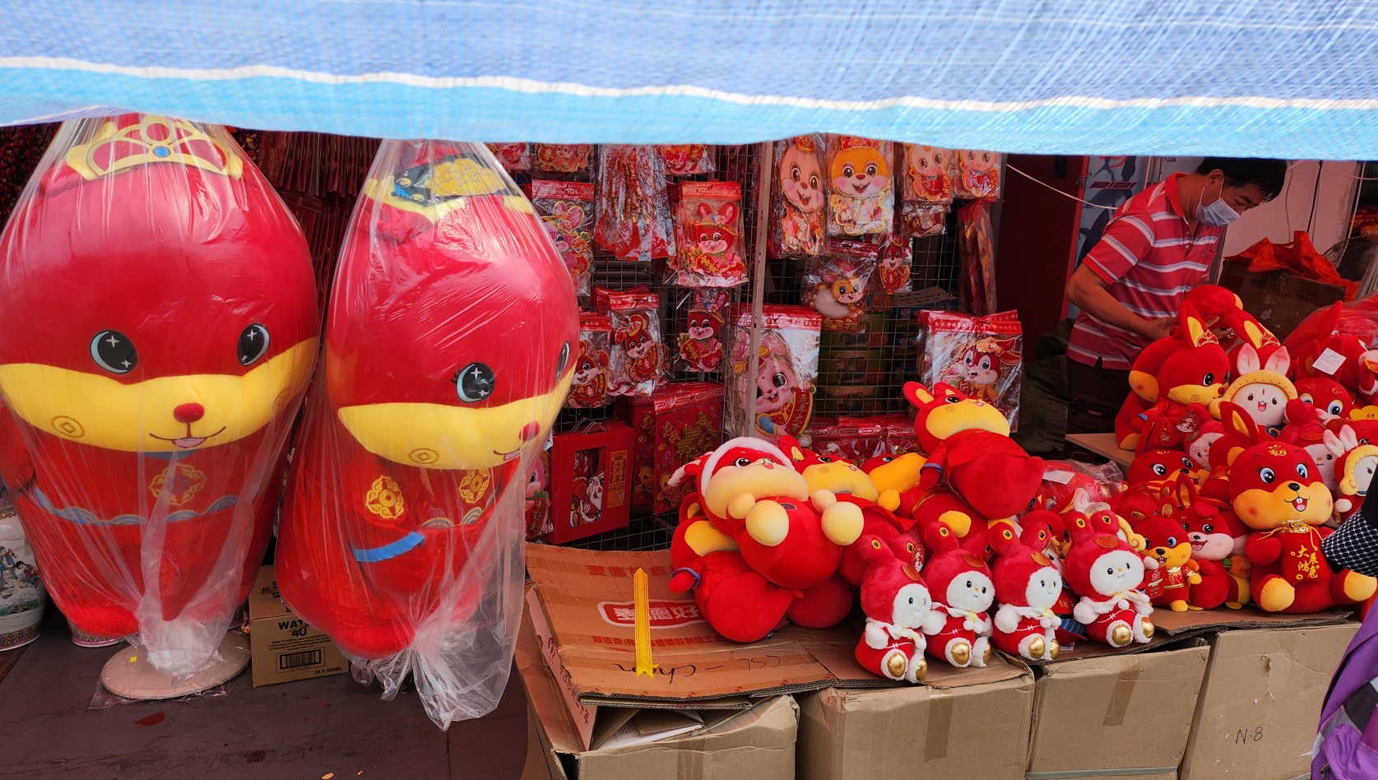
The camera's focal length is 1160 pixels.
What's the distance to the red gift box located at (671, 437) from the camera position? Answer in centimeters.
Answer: 354.0 cm
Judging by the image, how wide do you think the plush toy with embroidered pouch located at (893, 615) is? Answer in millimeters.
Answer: 133 mm
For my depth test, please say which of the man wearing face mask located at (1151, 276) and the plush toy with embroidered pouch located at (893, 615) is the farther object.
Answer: the man wearing face mask
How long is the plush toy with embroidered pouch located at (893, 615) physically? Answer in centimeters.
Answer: 24.6 cm
